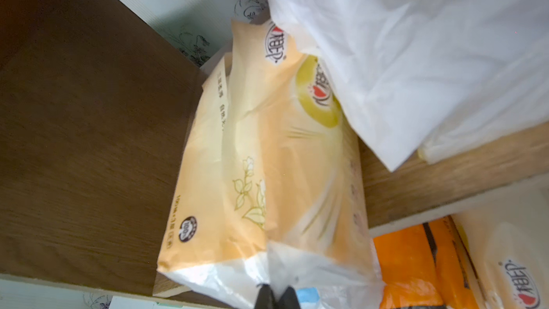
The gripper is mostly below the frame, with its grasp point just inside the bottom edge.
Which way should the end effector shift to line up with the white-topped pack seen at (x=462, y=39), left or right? right
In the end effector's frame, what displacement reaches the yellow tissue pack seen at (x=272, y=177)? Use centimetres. right by 0.0, then up by 3.7, then forward by 1.8
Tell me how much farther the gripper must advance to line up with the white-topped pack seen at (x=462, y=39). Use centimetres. 1.4
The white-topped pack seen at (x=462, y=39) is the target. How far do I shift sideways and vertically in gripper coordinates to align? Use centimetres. right by 5.1, then up by 8.1
